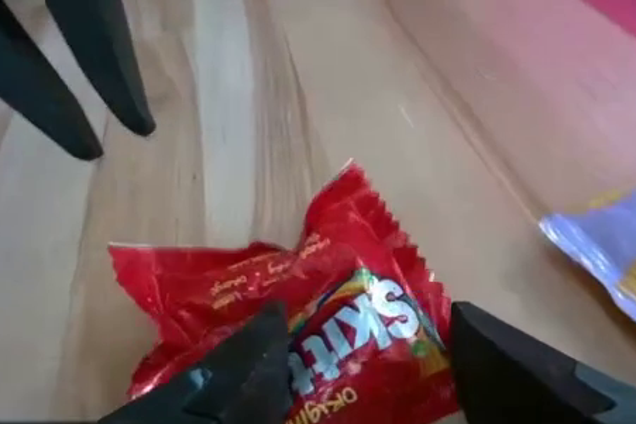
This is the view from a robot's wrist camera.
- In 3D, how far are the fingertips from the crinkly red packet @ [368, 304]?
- 0.7 centimeters
